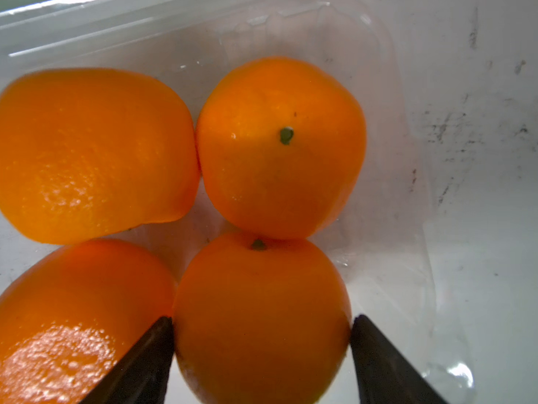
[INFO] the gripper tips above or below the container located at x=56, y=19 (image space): below
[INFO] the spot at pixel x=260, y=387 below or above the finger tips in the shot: below
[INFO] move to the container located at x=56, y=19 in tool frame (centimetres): 12.0 to the left, 10.6 up, 10.2 forward
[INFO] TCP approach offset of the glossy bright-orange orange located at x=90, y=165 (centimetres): 0.7
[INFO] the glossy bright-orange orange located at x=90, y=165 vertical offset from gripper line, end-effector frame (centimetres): 6.0 up
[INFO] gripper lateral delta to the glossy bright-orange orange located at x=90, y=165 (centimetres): 5.4 to the left
